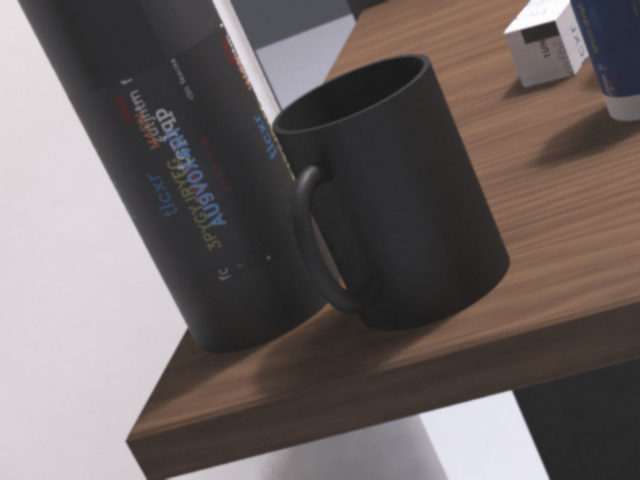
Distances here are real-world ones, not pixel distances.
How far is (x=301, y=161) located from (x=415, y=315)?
91mm

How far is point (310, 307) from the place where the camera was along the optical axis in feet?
2.135

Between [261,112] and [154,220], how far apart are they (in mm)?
78

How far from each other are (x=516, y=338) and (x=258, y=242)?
14.9 centimetres

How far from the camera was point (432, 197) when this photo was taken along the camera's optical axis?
1.867 ft

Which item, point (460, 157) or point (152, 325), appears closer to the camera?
point (460, 157)

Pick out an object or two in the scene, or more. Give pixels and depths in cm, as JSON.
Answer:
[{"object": "mug", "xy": [388, 197], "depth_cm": 56.4}]

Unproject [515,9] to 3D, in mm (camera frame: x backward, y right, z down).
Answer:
(-1038, 164, -193)

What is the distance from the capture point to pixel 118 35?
1.924ft

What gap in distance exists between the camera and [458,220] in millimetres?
578

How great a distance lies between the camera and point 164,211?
623 millimetres

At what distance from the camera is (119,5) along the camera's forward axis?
22.92 inches

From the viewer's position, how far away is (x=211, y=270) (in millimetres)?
632

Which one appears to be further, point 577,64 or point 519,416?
point 519,416

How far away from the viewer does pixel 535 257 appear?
605 mm

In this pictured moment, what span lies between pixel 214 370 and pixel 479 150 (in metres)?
0.235

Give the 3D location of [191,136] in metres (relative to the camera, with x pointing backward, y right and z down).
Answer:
(-0.607, -0.063, -0.051)

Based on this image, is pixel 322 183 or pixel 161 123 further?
pixel 161 123
